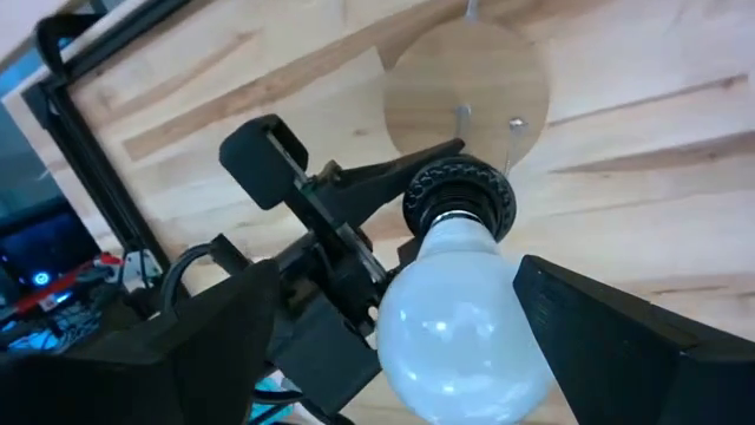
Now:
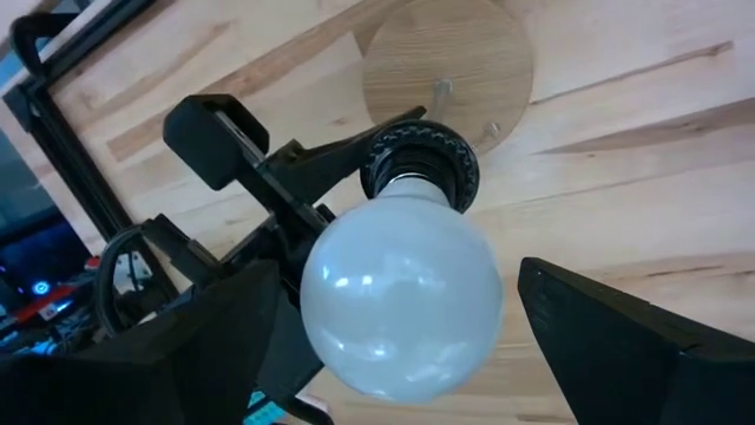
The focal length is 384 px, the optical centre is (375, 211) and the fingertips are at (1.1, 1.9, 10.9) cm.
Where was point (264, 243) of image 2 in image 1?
[310, 263]
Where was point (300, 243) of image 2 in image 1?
[340, 263]
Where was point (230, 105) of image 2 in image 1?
[277, 126]
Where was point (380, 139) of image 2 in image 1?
[427, 173]
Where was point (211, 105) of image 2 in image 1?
[266, 129]
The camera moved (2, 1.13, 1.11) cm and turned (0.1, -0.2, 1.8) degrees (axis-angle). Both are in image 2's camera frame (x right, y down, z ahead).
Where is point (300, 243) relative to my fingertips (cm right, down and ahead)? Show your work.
In image 1: (340, 263)
Lens distortion: small
Without the rotation = (340, 263) rotated by (-0.1, 0.2, -1.8) degrees = (343, 265)
Shift in x = 343 - 300 = 43 px
Pixels from centre = 343 - 375 = -32 px
Depth = (focal length * move right - pixels from centre * move ahead) / shift = (384 * 2 - (-32) * 1.11) / 43 = (768 - (-35.52)) / 43 = 803.52 / 43 = 18.7 cm
Right of the camera = (x - centre x) * depth / focal length = (300 - 375) * 18.7 / 384 = -3.7 cm
Down from the camera = (y - centre y) * depth / focal length = (243 - 211) * 18.7 / 384 = 1.6 cm
Offset = (right, down, depth) - fingertips = (-3.7, 1.6, 18.7) - (1.1, 1.9, 10.9) = (-4.8, -0.3, 7.8) cm
Would the fingertips close on that exact spot? no
